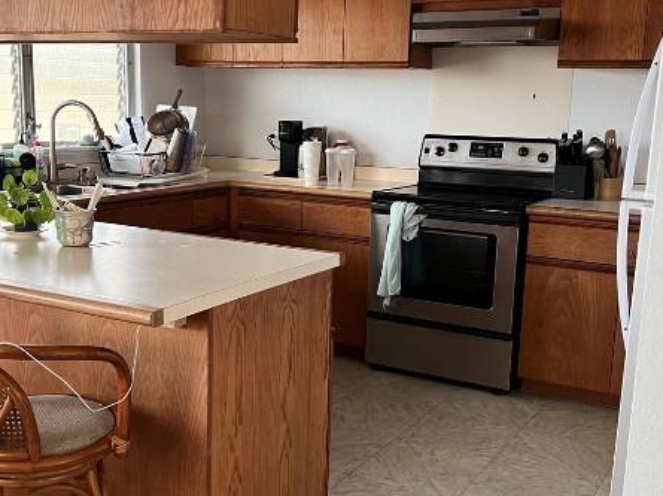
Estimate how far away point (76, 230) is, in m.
2.434
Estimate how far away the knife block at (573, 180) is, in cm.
402.3
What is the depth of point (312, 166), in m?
4.676
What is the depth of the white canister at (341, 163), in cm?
466.0
